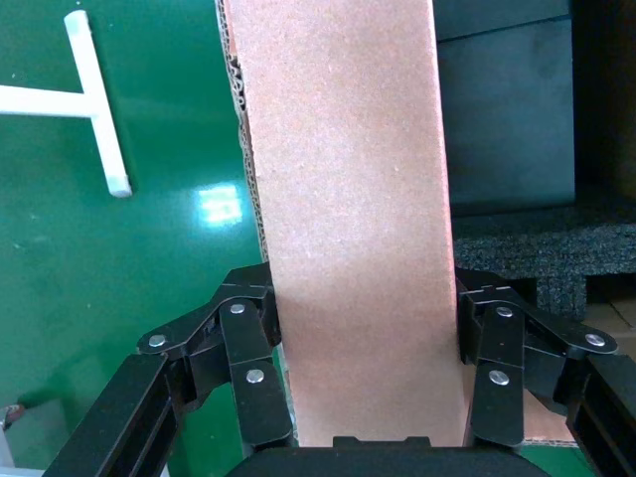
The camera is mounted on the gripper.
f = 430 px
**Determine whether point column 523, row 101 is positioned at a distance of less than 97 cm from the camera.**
yes

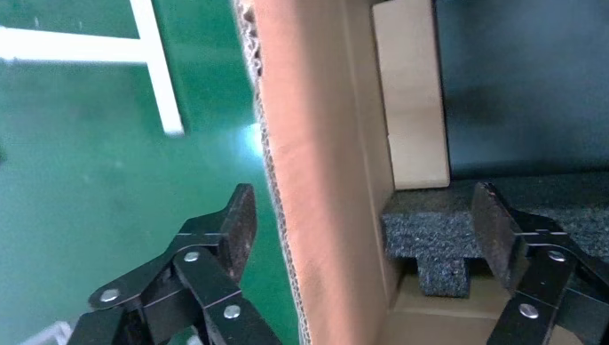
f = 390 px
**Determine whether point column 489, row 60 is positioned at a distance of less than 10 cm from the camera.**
no

